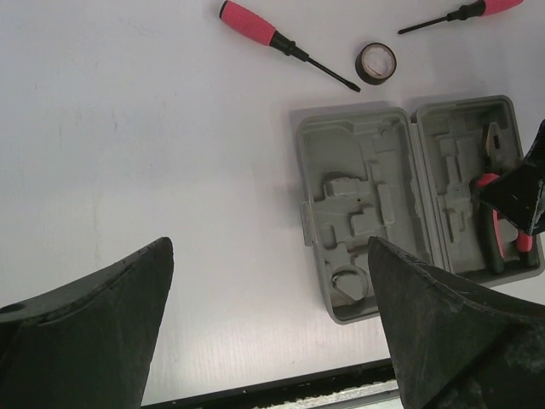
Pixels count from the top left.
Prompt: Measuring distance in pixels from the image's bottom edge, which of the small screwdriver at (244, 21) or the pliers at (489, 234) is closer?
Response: the pliers

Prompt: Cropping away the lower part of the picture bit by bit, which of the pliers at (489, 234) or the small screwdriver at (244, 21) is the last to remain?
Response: the small screwdriver

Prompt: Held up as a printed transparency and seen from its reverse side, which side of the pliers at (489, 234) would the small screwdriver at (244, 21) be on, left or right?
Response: right

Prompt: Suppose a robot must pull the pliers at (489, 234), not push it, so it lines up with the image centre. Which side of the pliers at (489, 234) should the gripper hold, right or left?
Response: left

